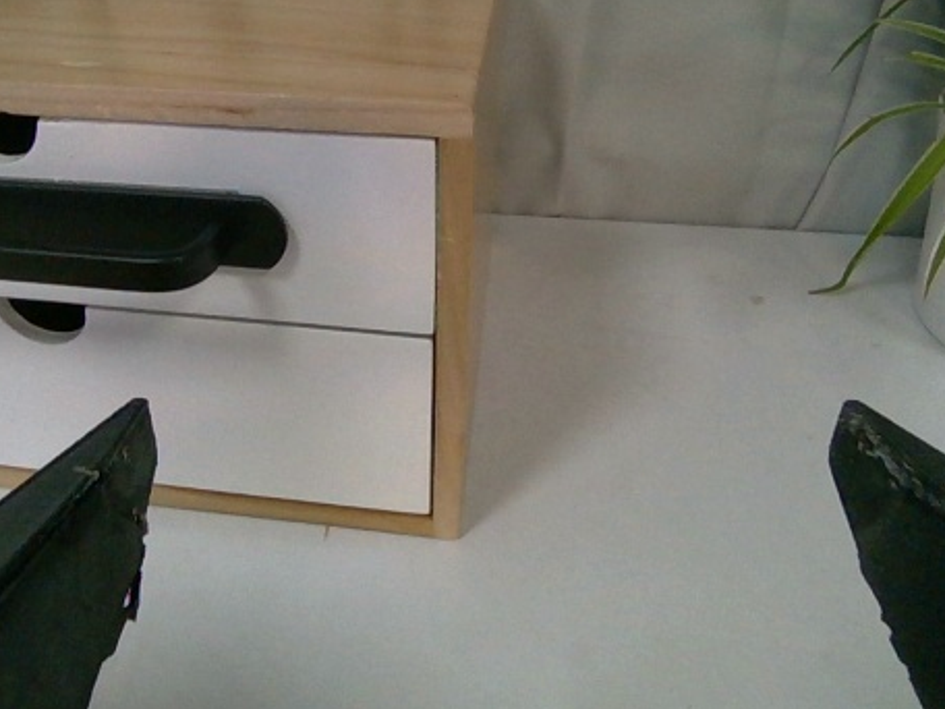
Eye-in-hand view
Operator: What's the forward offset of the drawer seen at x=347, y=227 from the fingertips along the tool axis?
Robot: 17.0 cm
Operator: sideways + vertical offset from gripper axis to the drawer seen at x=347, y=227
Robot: left 3.0 cm and down 7.0 cm
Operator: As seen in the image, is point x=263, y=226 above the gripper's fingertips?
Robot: yes
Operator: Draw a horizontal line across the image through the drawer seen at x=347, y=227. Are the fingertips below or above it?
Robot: below
